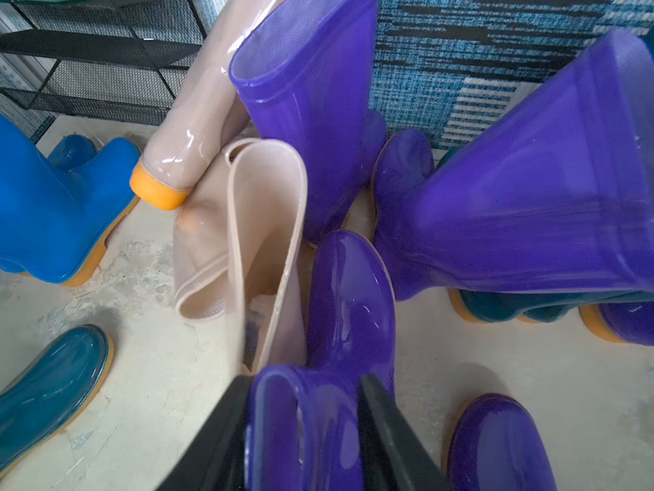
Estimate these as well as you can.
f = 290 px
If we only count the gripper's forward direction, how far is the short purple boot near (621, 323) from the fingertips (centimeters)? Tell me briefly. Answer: 17.6cm from the fingertips.
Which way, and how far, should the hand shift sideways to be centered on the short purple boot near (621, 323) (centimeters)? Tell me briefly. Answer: Best guess: 33.7cm to the right.
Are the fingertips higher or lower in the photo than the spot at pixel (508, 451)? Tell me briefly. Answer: The fingertips are higher in the photo.
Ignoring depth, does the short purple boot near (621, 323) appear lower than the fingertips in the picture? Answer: No.
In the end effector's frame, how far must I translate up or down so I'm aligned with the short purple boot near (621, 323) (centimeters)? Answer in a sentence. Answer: Move 13.4cm down.
